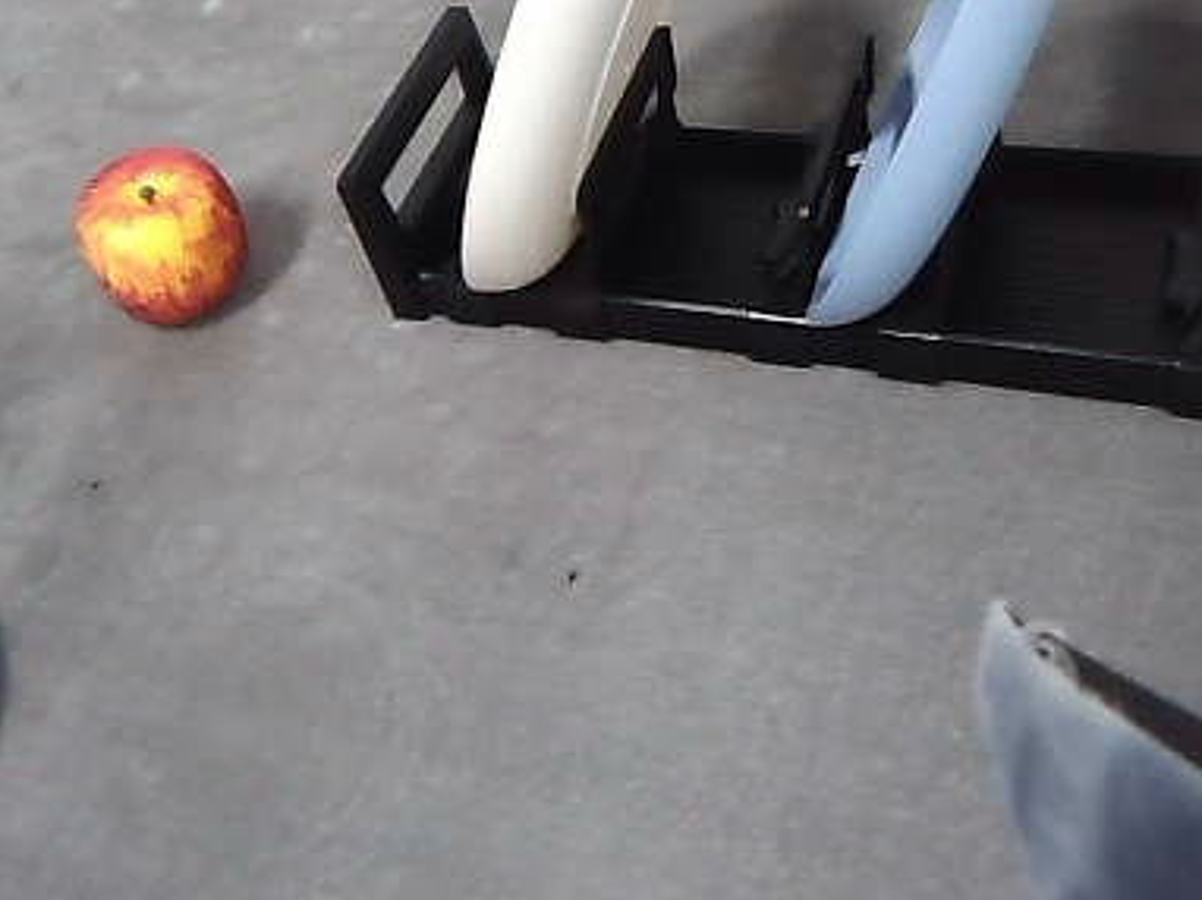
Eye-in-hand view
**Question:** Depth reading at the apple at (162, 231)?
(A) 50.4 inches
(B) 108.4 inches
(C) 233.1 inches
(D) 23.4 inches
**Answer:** D

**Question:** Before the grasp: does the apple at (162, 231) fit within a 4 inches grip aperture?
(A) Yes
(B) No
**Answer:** A

